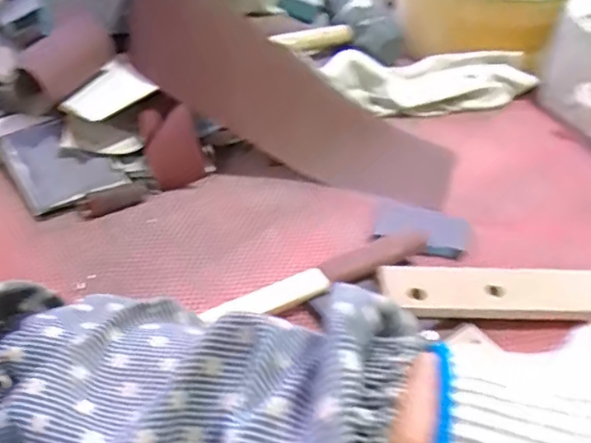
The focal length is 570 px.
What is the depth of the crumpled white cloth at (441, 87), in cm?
77.6
